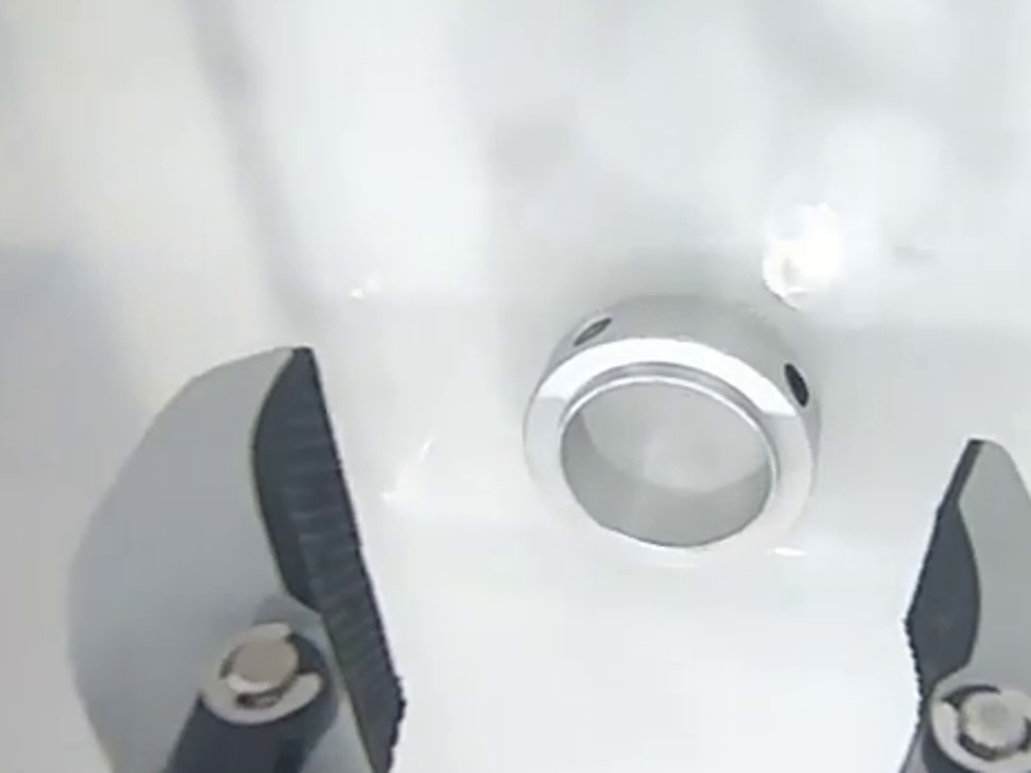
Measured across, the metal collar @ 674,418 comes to 48 millimetres.
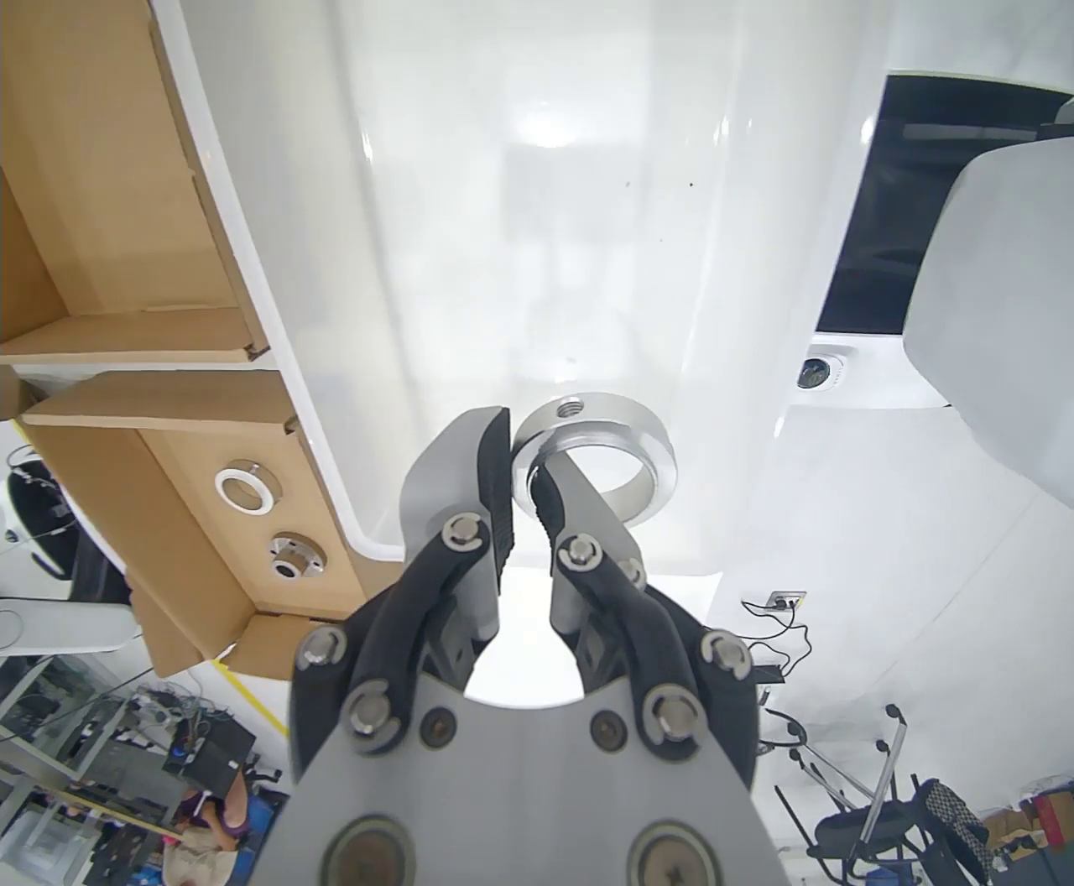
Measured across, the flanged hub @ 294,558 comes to 45 millimetres.
